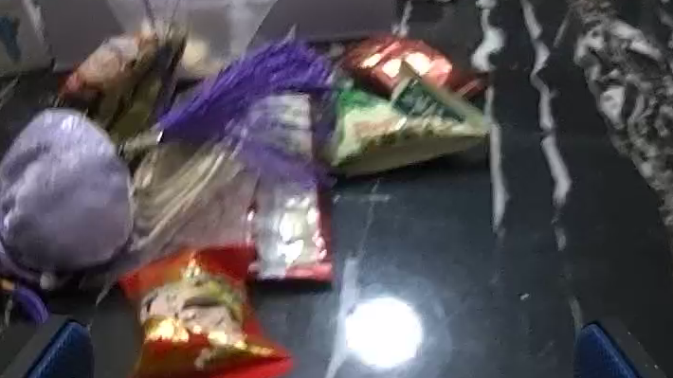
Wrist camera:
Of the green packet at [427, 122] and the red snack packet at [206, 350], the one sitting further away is the green packet.
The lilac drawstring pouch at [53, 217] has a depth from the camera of 20.1 centimetres.
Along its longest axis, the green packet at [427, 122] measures 6.4 centimetres.
